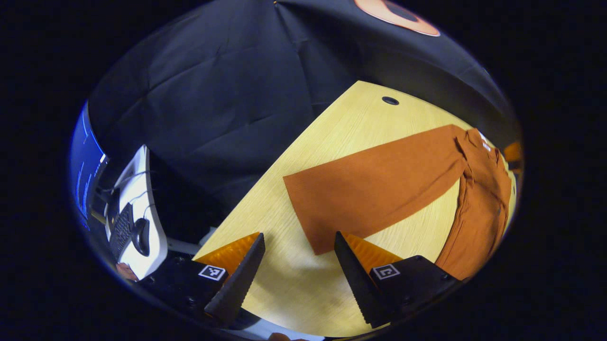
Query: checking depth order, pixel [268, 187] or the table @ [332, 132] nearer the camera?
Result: pixel [268, 187]
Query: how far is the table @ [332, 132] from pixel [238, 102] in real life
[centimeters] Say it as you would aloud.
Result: forty centimetres
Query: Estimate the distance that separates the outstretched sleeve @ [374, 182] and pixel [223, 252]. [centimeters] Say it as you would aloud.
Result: nineteen centimetres
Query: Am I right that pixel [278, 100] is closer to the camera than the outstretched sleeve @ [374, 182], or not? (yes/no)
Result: no
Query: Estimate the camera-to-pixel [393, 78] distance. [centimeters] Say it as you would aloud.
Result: thirty-three centimetres
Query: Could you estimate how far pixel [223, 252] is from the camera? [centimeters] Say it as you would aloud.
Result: nine centimetres
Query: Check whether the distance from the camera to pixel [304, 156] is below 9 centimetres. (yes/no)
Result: no
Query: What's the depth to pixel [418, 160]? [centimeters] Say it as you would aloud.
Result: nineteen centimetres
